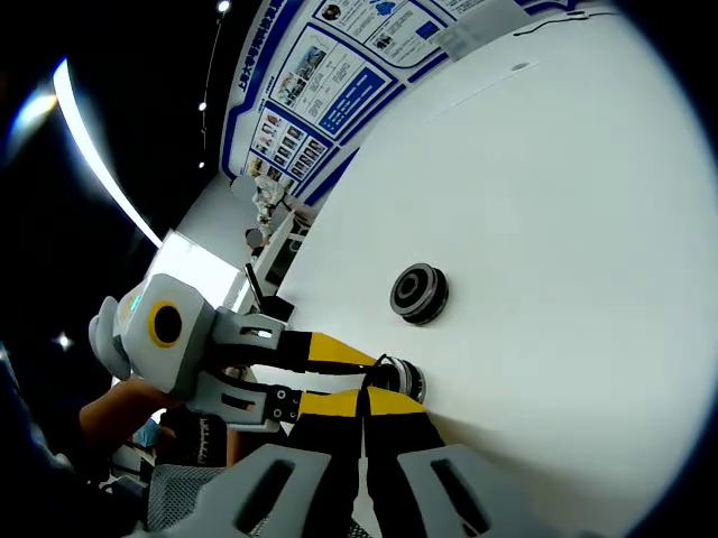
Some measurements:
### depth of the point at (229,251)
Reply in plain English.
The depth is 3.68 metres.

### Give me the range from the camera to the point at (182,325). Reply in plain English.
The camera is 0.11 metres from the point at (182,325).

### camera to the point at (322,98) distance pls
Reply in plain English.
About 1.97 metres from the camera.

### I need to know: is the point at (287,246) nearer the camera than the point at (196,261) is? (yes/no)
yes

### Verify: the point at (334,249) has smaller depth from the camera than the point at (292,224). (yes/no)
yes

